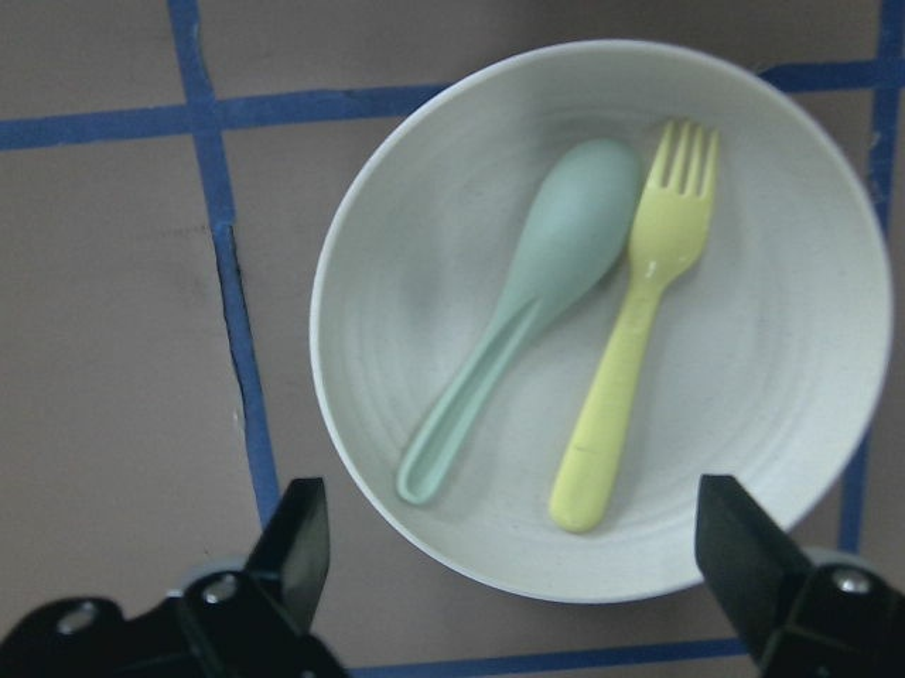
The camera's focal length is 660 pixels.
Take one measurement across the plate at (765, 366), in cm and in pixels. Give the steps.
Physical size: about 19.3 cm
Opposite edges: (350, 471), (848, 167)
Size in pixels = sqrt((848 - 350)^2 + (471 - 167)^2) = 583 px
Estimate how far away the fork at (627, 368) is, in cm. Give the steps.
Physical size: about 15.4 cm
Opposite edges: (578, 532), (701, 127)
Size in pixels = sqrt((701 - 578)^2 + (532 - 127)^2) = 423 px
Depth = focal length * physical size / size in pixels = 660 * 15.4 / 423 = 24.0 cm
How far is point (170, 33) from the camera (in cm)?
21.7
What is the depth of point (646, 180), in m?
0.23
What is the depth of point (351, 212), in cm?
21.1
